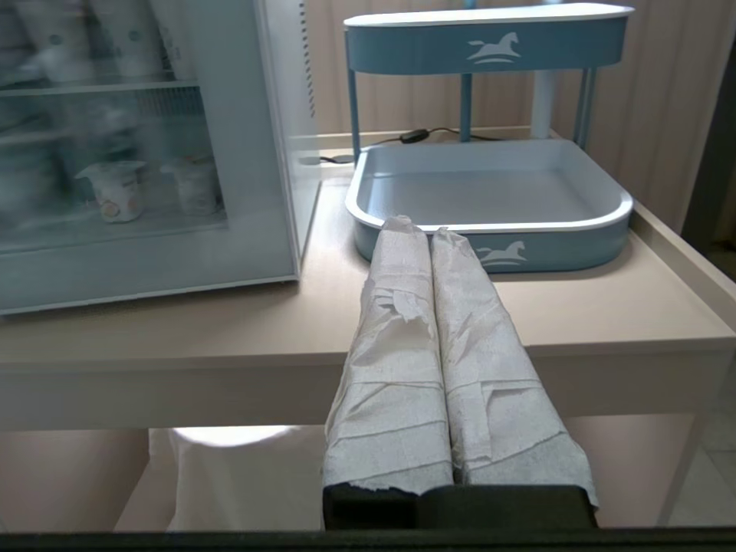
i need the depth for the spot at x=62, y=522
Along the camera's viewing axis, the spot at x=62, y=522 is 29.0 inches out.
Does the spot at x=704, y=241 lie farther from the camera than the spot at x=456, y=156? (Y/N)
Y
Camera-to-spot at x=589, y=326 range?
From the look of it, the spot at x=589, y=326 is 18.3 inches from the camera.
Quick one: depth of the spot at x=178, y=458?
From where the picture was taken, the spot at x=178, y=458 is about 29.0 inches away.
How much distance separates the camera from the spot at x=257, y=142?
The spot at x=257, y=142 is at a depth of 18.7 inches.
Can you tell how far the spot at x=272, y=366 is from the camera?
From the look of it, the spot at x=272, y=366 is 18.3 inches from the camera.
